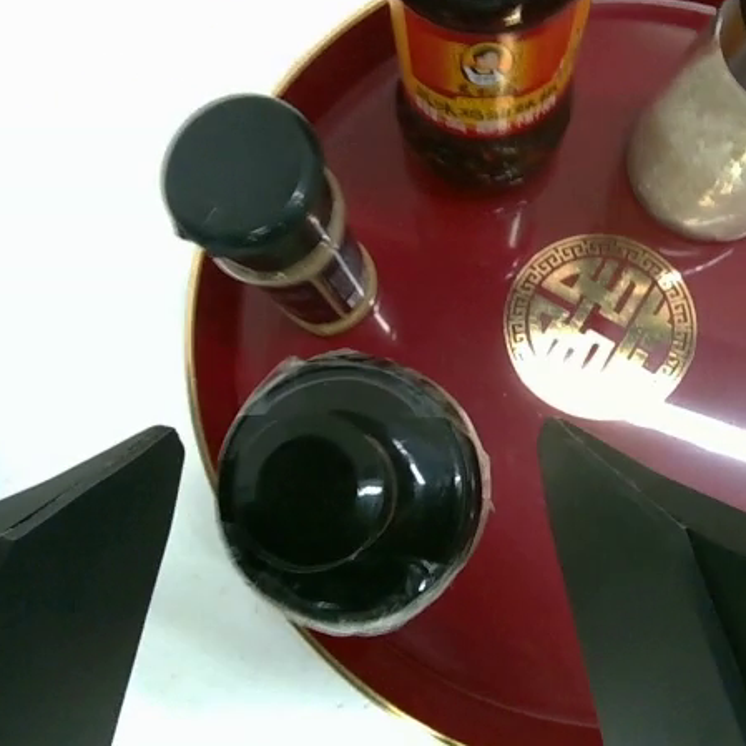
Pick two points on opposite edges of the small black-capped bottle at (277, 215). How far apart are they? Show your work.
Physical size ≈ 3.8 cm
Edges: (204, 250), (338, 188)
Apparent size = sqrt((338 - 204)^2 + (250 - 188)^2) = 148 px
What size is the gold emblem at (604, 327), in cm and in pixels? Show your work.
Physical size ≈ 6.9 cm
Edges: (504, 327), (695, 327)
Apparent size = 695 - 504 = 191 px
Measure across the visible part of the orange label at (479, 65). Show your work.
Physical size ≈ 5.2 cm
Edges: (401, 68), (574, 62)
Apparent size = sqrt((574 - 401)^2 + (68 - 62)^2) = 173 px
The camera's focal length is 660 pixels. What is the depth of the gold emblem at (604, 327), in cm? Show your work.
Distance = focal length * physical size / apparent size = 660 * 6.9 / 191 = 23.8 cm
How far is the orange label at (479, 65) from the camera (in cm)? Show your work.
Distance = focal length * physical size / apparent size = 660 * 5.2 / 173 = 19.8 cm
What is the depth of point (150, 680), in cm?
24.4
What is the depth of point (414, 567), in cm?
11.9
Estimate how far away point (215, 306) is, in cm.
24.5
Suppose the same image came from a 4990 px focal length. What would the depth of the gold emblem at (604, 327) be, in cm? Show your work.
Distance = focal length * physical size / apparent size = 4990 * 6.9 / 191 = 180.3 cm
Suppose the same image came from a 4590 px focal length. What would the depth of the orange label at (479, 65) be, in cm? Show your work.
Distance = focal length * physical size / apparent size = 4590 * 5.2 / 173 = 138.0 cm
